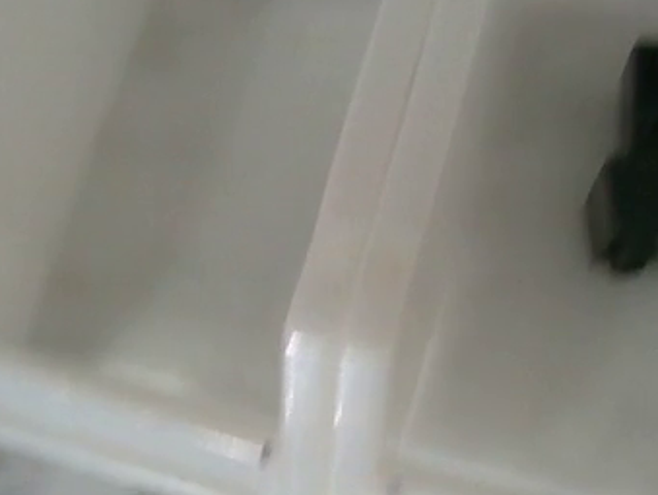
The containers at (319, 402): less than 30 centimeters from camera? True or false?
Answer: true
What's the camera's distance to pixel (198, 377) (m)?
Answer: Roughly 0.222 meters.
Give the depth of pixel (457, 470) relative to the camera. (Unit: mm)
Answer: Roughly 200 millimeters from the viewpoint.
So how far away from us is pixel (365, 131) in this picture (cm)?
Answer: About 15.1 centimeters.
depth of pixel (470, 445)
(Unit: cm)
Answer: It's 20.2 centimeters away.
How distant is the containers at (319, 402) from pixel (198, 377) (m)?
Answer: Close to 0.082 meters.
